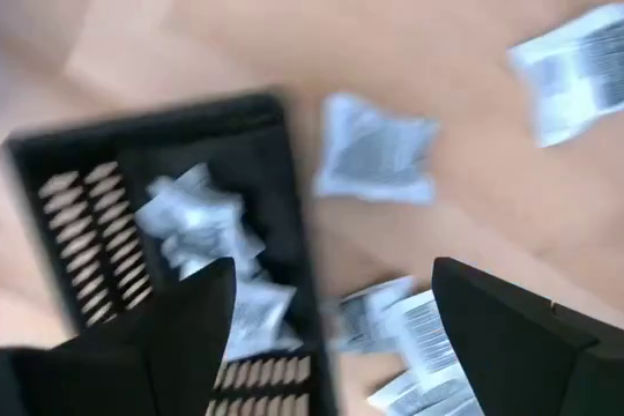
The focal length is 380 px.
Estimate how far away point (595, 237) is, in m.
0.19
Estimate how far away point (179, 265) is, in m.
0.20
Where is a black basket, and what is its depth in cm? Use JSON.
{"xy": [87, 166], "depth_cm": 17.1}
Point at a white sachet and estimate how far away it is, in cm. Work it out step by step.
Position in the image: (377, 142)
Edges: (325, 144), (425, 153)
Span in pixels = sqrt((425 - 325)^2 + (153 - 144)^2) = 100 px
Actual span ≈ 4.7 cm
Distance from the camera = focal length * actual span / span in pixels = 380 * 4.7 / 100 = 17.9 cm
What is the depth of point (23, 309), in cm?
22.4
